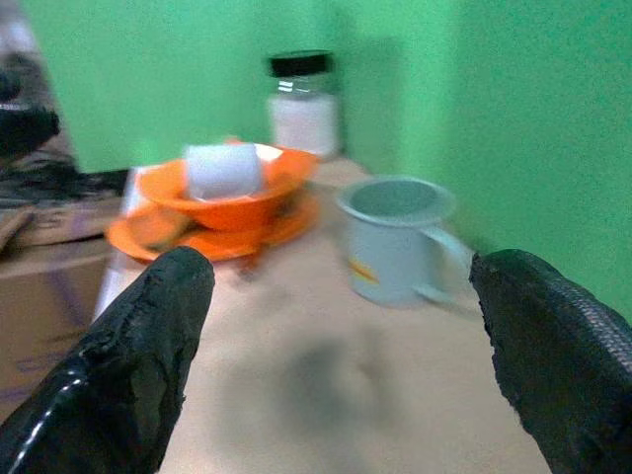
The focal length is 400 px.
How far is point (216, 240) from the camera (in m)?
0.41
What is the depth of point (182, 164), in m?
0.48
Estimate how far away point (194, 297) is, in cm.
8.8
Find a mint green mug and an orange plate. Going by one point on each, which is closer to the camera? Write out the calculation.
Mint green mug: pixel (398, 241), depth ≈ 27.6 cm
Orange plate: pixel (218, 246), depth ≈ 39.9 cm
Depths: 27.6 < 39.9
Closer: mint green mug
